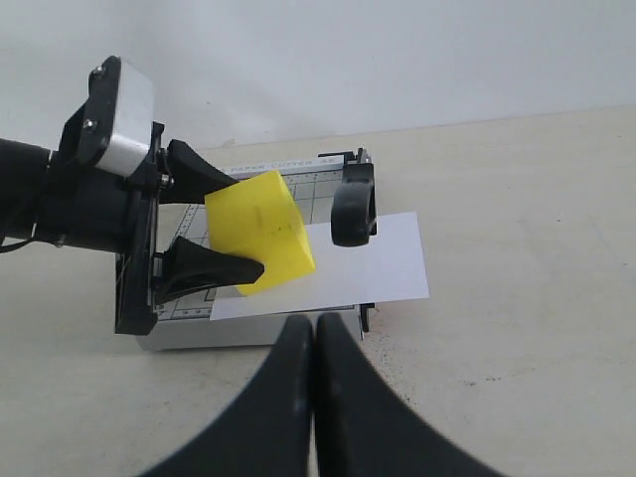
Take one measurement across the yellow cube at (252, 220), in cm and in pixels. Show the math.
Real size ≈ 8.2 cm
Edges: (239, 183), (275, 285)
Size in the image = √((275 − 239)² + (285 − 183)²) = 108 px
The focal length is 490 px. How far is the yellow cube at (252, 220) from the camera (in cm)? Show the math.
Distance from the camera = focal length × real size / size in the image = 490 × 8.2 / 108 = 37.2 cm
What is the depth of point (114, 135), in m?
0.241
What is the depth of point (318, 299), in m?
0.366
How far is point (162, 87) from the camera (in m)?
0.645
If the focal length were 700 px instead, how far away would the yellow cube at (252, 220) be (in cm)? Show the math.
Distance from the camera = focal length × real size / size in the image = 700 × 8.2 / 108 = 53.1 cm
